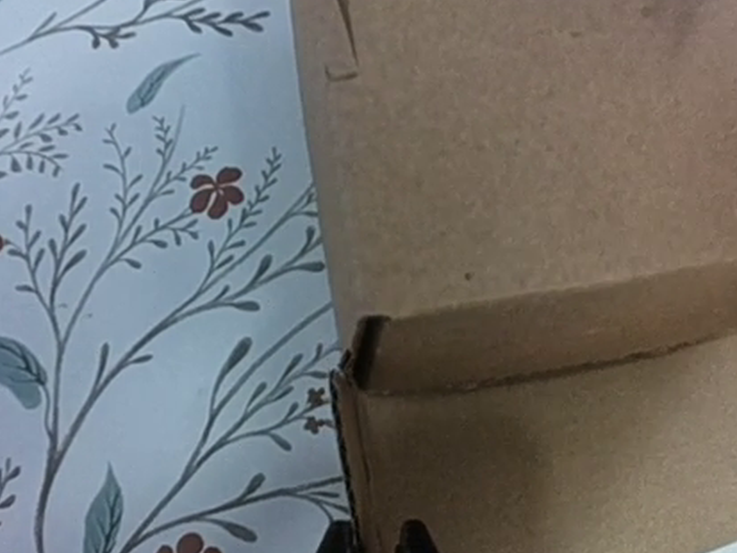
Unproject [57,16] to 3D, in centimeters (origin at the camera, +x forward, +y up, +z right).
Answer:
(15.9, 7.8, -9.6)

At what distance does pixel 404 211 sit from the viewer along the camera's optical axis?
0.08 meters

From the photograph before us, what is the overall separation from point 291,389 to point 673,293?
82 millimetres

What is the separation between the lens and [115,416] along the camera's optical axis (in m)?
0.13

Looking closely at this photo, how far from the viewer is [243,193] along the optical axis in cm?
14.5

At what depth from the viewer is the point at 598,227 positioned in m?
0.08

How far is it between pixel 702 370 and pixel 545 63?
0.297ft

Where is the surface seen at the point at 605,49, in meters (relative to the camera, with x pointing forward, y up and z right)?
(0.087, 0.036, 0.038)

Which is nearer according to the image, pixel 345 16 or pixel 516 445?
pixel 345 16

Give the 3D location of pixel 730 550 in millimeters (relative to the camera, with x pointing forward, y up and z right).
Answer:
(125, -71, 91)

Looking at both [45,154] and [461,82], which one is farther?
[45,154]

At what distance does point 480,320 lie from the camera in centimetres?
7.9

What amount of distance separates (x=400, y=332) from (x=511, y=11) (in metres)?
0.05

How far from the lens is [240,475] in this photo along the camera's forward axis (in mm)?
125

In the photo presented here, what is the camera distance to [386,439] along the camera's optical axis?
12.6cm

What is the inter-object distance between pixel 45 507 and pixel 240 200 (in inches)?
3.42

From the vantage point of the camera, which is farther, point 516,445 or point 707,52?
point 516,445

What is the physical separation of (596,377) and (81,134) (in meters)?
0.14

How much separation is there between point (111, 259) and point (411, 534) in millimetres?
94

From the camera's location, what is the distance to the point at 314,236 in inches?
5.64

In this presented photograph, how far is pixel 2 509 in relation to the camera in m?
0.12
